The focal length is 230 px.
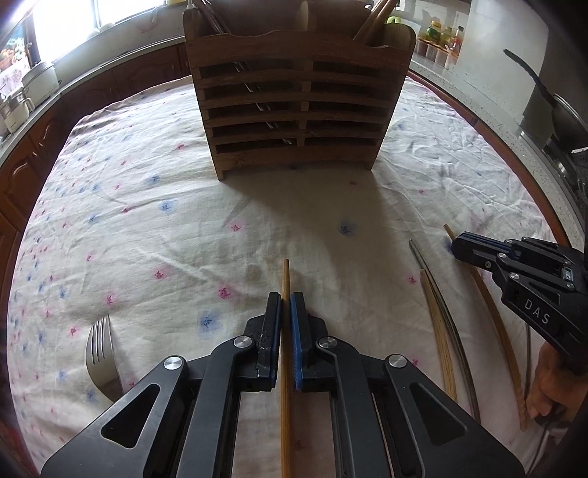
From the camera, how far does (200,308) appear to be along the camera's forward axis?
122 millimetres

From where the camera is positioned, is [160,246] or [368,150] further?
[368,150]

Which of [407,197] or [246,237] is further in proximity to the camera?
[407,197]

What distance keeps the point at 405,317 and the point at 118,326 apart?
0.18m

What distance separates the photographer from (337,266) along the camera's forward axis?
14.0 centimetres

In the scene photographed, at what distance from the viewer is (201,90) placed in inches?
4.37

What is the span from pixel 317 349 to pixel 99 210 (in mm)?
213

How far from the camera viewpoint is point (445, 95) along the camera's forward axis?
0.36 m

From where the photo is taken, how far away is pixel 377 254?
0.15 metres

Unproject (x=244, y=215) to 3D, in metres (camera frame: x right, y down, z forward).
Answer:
(-0.027, -0.018, 0.158)

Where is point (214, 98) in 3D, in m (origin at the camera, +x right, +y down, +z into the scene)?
(-0.044, -0.090, 0.119)

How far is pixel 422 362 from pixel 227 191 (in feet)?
0.60

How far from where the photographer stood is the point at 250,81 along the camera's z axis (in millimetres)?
113

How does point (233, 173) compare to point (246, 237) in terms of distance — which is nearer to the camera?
point (246, 237)

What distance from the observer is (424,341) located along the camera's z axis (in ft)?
0.37

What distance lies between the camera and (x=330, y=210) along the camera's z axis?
163mm

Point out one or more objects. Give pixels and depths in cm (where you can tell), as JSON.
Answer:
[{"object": "fork", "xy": [101, 357]}, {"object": "round table", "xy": [490, 178]}, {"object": "slatted wooden utensil holder", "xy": [298, 110], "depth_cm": 13.7}, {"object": "wooden chopstick", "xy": [285, 279], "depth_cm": 13.0}, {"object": "metal chopstick", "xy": [447, 305], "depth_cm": 12.6}, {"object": "frying pan", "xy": [562, 114]}]

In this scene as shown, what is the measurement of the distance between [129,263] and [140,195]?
67mm
